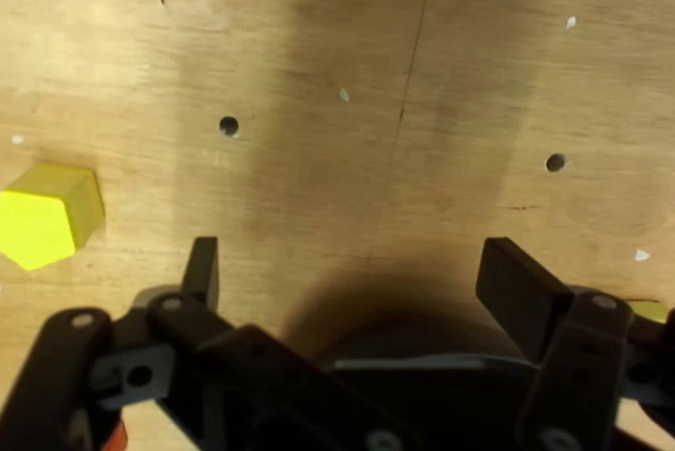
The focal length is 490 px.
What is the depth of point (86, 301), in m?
0.271
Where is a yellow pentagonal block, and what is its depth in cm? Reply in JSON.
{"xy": [46, 219], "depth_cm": 20.7}
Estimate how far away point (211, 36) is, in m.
0.217
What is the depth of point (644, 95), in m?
0.223
